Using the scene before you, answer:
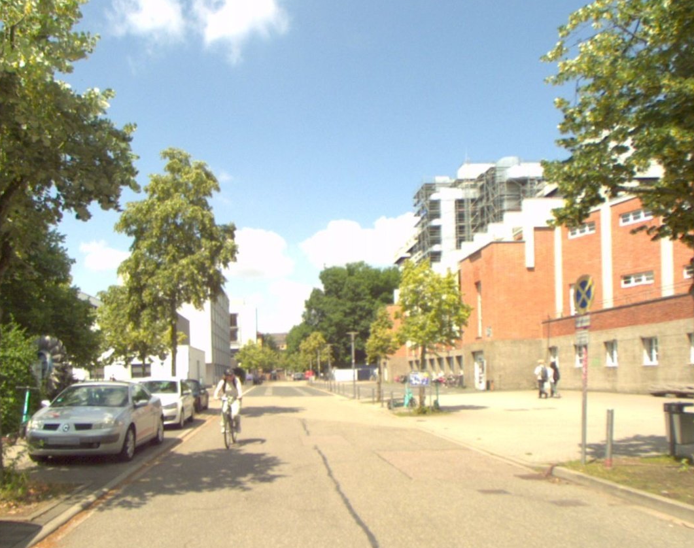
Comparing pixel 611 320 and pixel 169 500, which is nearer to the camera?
pixel 169 500

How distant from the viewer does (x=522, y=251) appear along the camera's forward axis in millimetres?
37980

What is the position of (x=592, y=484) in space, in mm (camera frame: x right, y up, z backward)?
(3398, -2968, -8389)

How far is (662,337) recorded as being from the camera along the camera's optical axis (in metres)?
26.5

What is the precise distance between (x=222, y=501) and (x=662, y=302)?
24211 mm

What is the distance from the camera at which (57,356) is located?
22.8m

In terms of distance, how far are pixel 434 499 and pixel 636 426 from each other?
36.8 ft

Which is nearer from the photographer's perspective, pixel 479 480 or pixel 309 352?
pixel 479 480

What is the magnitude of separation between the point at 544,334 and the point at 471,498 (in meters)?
31.0

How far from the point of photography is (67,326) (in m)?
26.9

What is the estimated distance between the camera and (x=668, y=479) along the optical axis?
30.0 feet

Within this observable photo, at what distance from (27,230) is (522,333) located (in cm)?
3290

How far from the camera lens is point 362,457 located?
1172 cm

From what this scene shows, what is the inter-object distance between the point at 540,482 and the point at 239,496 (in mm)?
4688

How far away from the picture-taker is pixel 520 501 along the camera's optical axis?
7.76 m

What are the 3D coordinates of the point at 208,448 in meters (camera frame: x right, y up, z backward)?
(-3.14, -3.89, -12.68)

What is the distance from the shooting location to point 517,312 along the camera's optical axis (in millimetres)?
37400

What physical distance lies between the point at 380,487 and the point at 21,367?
35.8ft

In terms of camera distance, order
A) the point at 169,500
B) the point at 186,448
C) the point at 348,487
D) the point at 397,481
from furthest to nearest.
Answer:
the point at 186,448 > the point at 397,481 > the point at 348,487 > the point at 169,500

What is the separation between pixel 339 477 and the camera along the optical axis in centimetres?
956

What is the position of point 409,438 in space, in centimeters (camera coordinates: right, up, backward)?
(158, -426, -1519)

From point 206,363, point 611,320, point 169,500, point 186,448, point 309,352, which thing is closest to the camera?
point 169,500

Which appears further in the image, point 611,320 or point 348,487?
point 611,320
